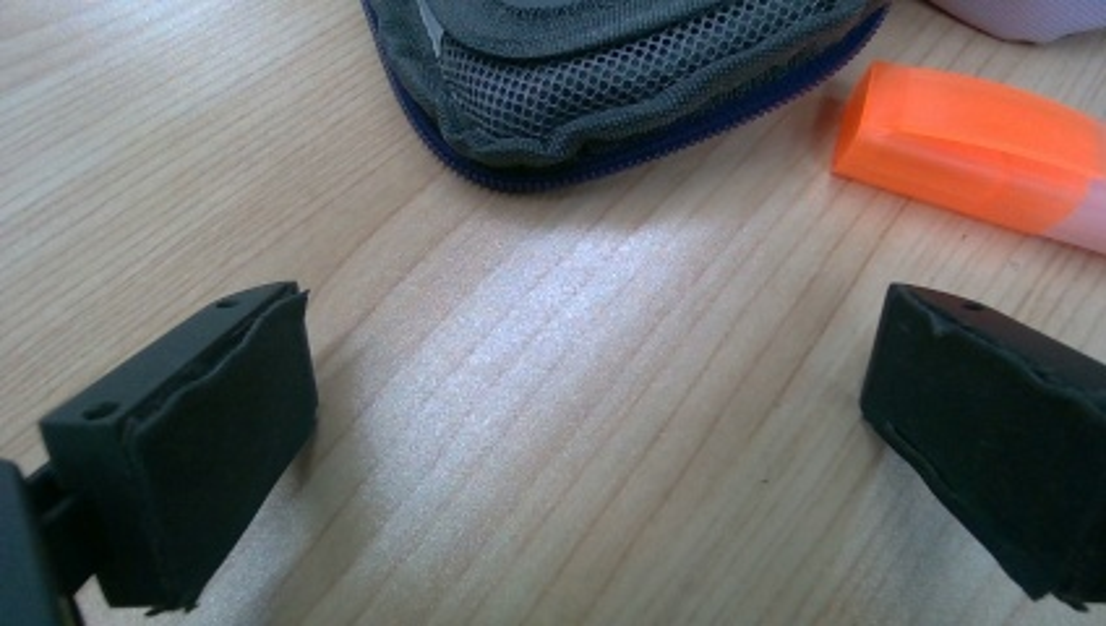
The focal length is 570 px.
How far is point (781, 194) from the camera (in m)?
0.113
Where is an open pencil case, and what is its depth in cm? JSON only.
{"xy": [614, 79], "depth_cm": 10.1}
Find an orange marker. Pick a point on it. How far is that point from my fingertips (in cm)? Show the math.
Where the fingertips would meet: at (578, 288), depth ≈ 10.8 cm
Orange marker: at (979, 149), depth ≈ 10.1 cm
Forward = object depth - fingertip depth = 10.1 - 10.8 = -0.7 cm
Right of the fingertips ≈ 7.2 cm
Down from the fingertips ≈ -2.5 cm
Distance = √(forward² + right² + down²) = √((-0.7)² + 7.2² + (-2.5)²) = 7.7 cm
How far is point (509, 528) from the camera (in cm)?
8.9
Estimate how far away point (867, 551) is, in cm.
8.8
